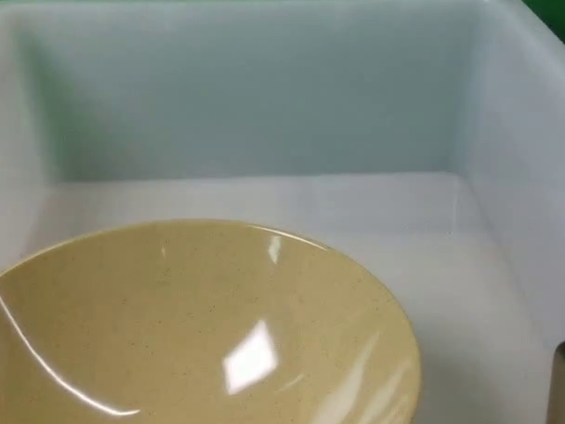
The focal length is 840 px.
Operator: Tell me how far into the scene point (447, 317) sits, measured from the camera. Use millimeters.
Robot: approx. 535 mm
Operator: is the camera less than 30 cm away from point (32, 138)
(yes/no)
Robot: no
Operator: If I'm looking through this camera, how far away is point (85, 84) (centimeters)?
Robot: approx. 64.2 cm
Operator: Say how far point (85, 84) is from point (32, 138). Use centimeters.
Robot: approx. 5.7 cm
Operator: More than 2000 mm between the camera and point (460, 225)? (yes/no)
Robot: no
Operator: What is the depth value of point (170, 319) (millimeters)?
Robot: approx. 470 mm
